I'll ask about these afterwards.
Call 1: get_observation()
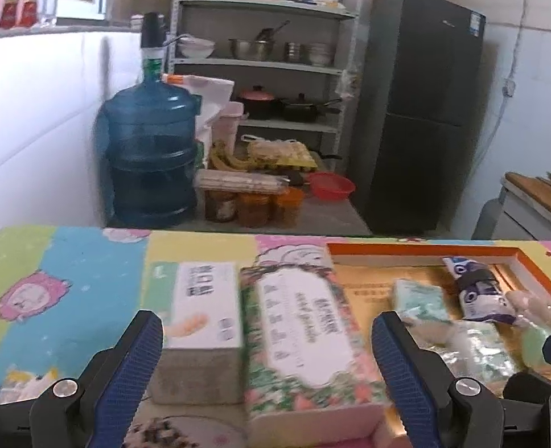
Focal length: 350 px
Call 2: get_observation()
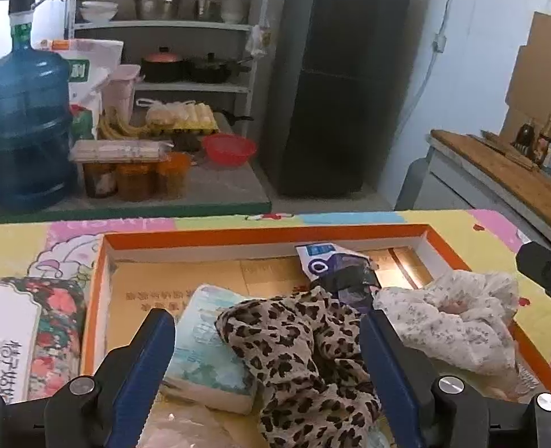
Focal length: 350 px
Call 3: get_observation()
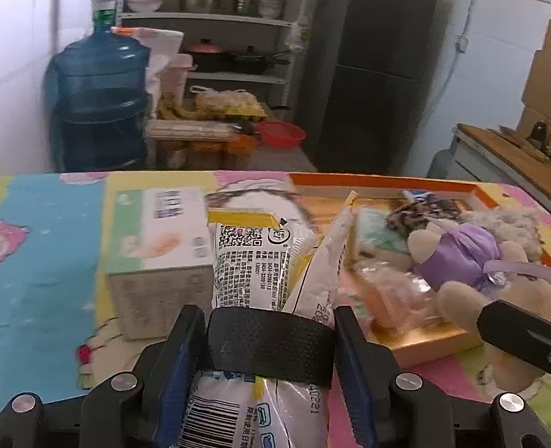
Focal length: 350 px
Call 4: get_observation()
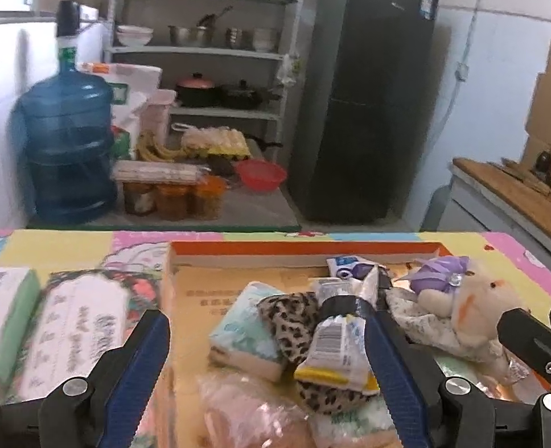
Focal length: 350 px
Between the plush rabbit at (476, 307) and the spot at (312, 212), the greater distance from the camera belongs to the spot at (312, 212).
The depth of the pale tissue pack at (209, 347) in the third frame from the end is 0.176 meters.
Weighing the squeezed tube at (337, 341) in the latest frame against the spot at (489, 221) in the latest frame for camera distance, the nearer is the squeezed tube at (337, 341) in the latest frame.
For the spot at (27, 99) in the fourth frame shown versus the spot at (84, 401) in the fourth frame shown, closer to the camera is the spot at (84, 401) in the fourth frame shown.
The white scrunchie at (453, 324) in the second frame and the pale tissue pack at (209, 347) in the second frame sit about 0.136 meters from each other.
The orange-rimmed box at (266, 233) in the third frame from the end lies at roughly 0.282 meters from the camera.
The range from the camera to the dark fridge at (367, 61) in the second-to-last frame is 1.779 meters.
